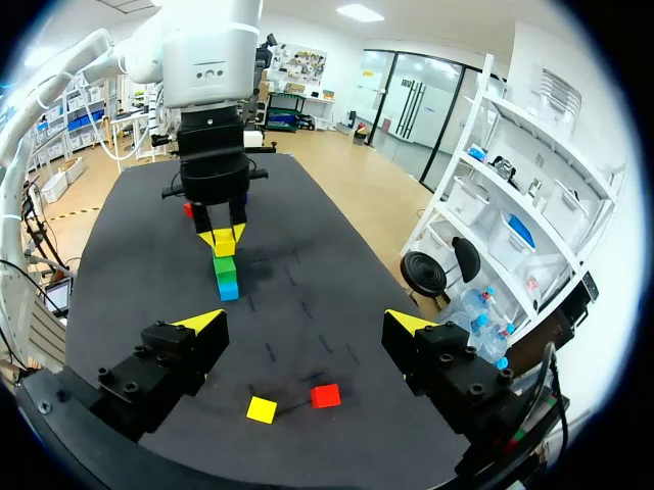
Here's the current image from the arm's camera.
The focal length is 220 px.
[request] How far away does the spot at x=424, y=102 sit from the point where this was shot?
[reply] About 2.53 m.
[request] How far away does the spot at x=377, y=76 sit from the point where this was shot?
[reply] About 3.06 m.
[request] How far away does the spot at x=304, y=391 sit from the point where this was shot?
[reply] About 0.24 m.
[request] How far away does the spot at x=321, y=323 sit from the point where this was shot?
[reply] About 0.33 m.
